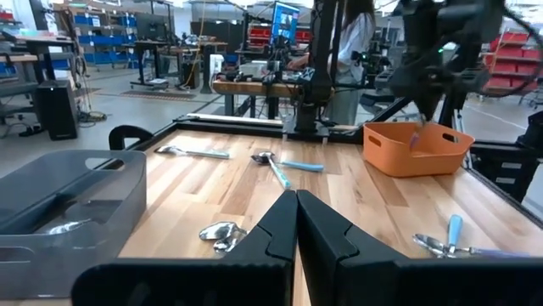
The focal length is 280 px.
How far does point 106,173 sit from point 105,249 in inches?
8.24

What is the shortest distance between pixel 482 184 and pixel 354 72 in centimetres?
155.0

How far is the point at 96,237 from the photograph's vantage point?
29.3 cm

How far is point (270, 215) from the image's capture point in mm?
80

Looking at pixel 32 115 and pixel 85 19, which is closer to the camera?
pixel 32 115

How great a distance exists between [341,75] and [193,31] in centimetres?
377.4

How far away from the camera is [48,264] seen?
0.855 feet

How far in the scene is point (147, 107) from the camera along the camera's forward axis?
4188mm

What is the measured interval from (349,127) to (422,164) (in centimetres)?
28.9

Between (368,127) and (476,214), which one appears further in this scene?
(368,127)

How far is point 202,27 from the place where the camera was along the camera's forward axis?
4691mm

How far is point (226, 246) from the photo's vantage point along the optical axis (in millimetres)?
342

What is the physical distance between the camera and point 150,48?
15.818 ft

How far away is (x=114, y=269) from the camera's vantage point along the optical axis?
1.34 inches

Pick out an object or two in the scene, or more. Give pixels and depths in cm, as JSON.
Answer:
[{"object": "table", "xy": [339, 183], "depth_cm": 52.2}, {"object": "bin", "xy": [424, 157], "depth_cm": 55.0}]

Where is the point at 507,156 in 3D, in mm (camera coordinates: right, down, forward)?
(597, 4, 692)

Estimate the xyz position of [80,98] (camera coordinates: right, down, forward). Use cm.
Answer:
(-285.6, -84.5, 402.5)

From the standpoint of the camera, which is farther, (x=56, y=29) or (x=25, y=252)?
(x=56, y=29)
